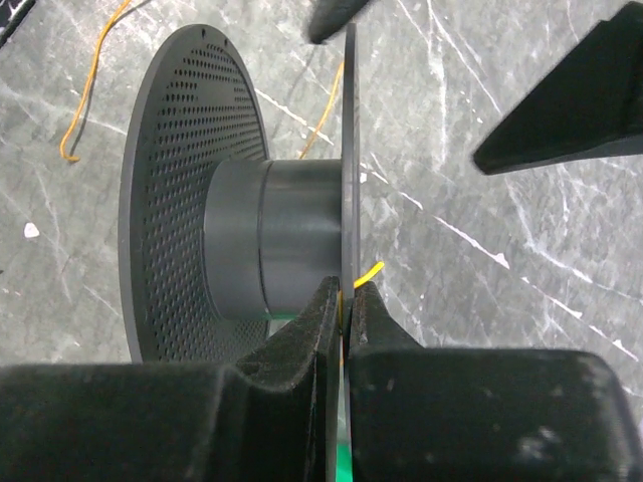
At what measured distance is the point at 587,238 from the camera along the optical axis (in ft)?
1.440

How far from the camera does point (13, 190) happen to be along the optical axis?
31.5cm

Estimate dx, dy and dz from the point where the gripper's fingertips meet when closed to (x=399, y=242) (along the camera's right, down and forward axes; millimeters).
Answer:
(60, -17, 238)

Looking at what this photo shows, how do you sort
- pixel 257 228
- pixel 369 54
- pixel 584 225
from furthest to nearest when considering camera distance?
pixel 584 225 → pixel 369 54 → pixel 257 228

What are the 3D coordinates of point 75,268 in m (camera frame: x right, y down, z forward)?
(-0.173, 0.020, 0.328)

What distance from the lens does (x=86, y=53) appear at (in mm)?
318

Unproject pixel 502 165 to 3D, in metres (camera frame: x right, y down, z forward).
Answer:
(0.069, -0.029, 0.160)

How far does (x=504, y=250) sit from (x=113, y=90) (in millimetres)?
360

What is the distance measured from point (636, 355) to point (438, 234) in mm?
304

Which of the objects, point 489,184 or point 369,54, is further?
point 489,184

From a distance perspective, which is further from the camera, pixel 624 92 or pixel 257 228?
pixel 257 228

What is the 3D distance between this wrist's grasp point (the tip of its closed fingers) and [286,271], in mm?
44

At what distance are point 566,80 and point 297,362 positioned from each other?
138 mm

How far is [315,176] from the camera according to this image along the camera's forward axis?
0.625 feet

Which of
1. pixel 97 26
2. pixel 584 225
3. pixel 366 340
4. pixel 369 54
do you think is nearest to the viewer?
pixel 366 340

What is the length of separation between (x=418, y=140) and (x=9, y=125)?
302 mm

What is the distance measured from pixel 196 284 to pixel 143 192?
0.047m

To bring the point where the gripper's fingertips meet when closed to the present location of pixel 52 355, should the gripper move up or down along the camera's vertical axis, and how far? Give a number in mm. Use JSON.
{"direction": "down", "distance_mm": 63}

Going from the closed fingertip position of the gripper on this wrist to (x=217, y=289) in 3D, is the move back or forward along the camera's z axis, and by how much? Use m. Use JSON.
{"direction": "forward", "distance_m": 0.040}

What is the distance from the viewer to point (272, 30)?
13.62 inches

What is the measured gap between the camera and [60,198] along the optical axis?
1.056ft

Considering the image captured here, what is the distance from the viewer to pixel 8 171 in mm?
314

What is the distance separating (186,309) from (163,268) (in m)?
0.022

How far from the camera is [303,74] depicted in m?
0.354

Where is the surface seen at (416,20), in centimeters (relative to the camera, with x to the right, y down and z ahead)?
(8.4, -19.4, 37.3)

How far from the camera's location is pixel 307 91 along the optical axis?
356 millimetres

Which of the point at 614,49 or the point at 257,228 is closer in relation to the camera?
the point at 614,49
